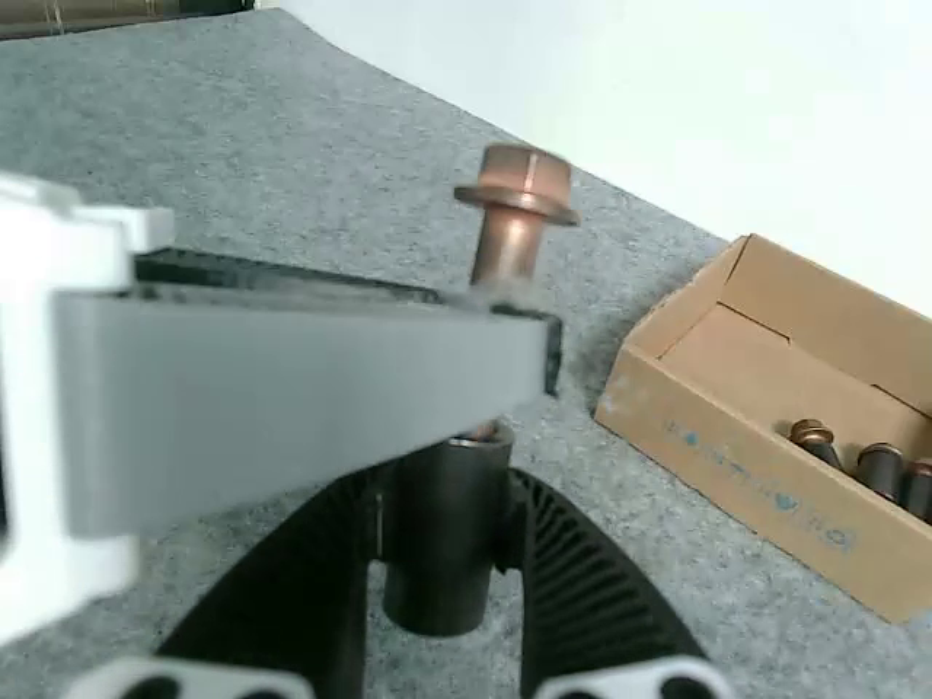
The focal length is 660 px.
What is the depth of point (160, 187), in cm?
41.6
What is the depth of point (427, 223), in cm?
43.4
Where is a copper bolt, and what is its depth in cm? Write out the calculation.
Location: (522, 190)
Opposite edges: (506, 144), (527, 278)
Apparent size = √((527 - 506)² + (278 - 144)²) = 136 px
True size ≈ 2.1 cm
Distance = focal length × true size / apparent size = 660 × 2.1 / 136 = 10.2 cm
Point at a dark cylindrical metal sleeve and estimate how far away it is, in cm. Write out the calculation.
Location: (447, 491)
Opposite edges: (384, 522), (496, 534)
Apparent size = √((496 - 384)² + (534 - 522)²) = 113 px
True size ≈ 2.0 cm
Distance = focal length × true size / apparent size = 660 × 2.0 / 113 = 11.7 cm
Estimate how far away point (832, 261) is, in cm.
44.1
